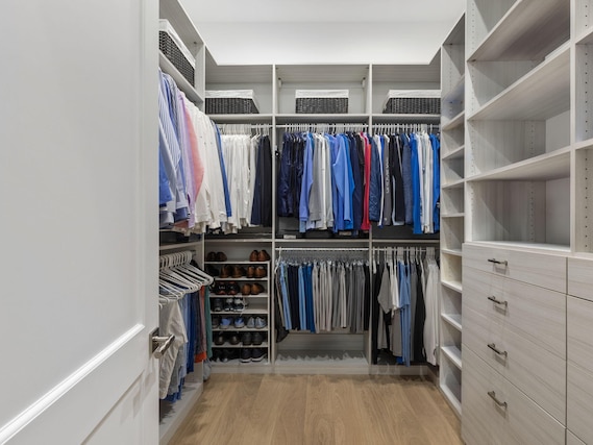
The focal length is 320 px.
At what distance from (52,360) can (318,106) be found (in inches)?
99.8

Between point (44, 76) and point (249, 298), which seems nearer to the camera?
point (44, 76)

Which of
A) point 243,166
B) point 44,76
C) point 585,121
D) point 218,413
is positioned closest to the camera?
point 44,76

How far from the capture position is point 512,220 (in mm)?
1810

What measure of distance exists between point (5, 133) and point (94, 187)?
0.21 metres

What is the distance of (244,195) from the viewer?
2501mm

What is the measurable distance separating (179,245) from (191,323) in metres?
0.50

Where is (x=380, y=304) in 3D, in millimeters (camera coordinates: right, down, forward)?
(650, 630, 2436)

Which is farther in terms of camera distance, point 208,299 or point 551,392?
point 208,299

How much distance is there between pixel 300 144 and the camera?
2.53 metres

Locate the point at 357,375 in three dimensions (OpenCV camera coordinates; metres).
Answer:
(0.50, 1.23, 2.56)

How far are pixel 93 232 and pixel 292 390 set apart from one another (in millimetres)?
2154

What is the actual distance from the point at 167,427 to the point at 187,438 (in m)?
0.14

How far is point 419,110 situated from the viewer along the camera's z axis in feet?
8.52

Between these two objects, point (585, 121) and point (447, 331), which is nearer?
point (585, 121)

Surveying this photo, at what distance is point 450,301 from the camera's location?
7.57 feet

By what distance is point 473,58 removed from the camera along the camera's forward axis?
180cm

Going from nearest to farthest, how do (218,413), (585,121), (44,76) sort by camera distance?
1. (44,76)
2. (585,121)
3. (218,413)

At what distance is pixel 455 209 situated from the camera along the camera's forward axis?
2335 millimetres

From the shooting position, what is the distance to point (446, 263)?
231 cm

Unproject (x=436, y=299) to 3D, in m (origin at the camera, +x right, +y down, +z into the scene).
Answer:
(1.06, 0.58, 2.39)

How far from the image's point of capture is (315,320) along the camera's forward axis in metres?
2.52

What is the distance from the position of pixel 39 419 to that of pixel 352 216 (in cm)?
216
